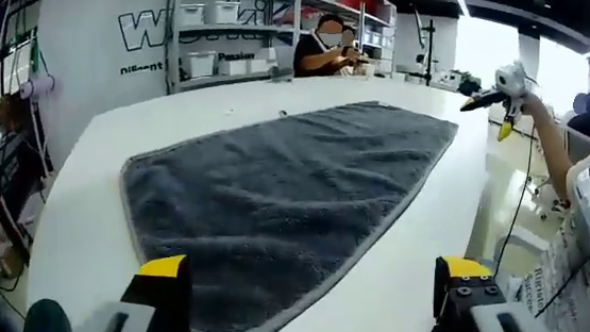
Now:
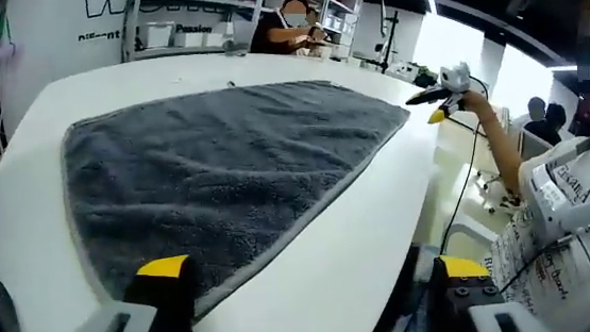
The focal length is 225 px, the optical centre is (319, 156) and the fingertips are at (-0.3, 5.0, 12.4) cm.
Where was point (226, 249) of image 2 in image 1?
[296, 276]
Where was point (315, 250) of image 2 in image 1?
[375, 274]
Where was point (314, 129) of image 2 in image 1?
[369, 154]
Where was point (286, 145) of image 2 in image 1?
[344, 173]
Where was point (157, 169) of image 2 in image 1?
[224, 204]
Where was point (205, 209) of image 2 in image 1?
[274, 239]
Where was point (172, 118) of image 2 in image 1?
[231, 152]
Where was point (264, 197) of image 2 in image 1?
[328, 227]
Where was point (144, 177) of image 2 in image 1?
[211, 211]
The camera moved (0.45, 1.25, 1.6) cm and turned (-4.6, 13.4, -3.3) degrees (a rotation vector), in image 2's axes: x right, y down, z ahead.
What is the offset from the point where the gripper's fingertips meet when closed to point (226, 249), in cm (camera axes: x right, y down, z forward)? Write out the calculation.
Same point in image 1: (296, 276)
Lens distortion: too large to triangulate
Estimated depth ≈ 12.8 cm
Right of the camera ≈ -6.0 cm
Down from the camera ≈ 6.0 cm
From the fingertips = (right, down, depth) − fingertips = (-6.0, 6.0, 12.8) − (-0.3, 5.0, 12.4) = (-5.7, 1.0, 0.4) cm
If I closed now, would that point be between the fingertips? no
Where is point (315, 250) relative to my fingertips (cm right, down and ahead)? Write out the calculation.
Same point in image 1: (375, 274)
Lens distortion: too large to triangulate
Estimated depth ≈ 15.1 cm
Right of the camera ≈ -0.3 cm
Down from the camera ≈ 6.7 cm
From the fingertips = (right, down, depth) − fingertips = (-0.3, 6.7, 15.1) − (-0.3, 5.0, 12.4) = (0.0, 1.7, 2.7) cm
If I closed now, would that point be between the fingertips? no
